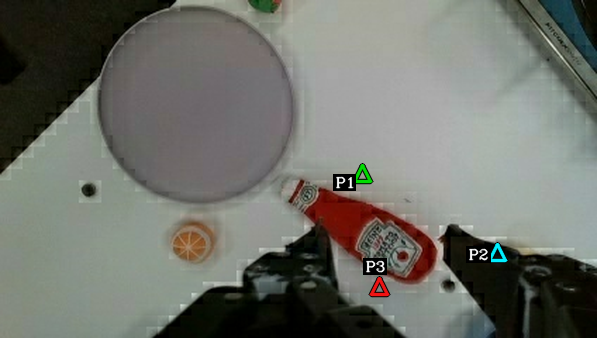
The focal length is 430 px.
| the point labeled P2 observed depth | 141 mm. |
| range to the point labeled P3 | 566 mm. |
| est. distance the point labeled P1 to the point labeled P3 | 148 mm. |
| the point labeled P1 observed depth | 562 mm. |
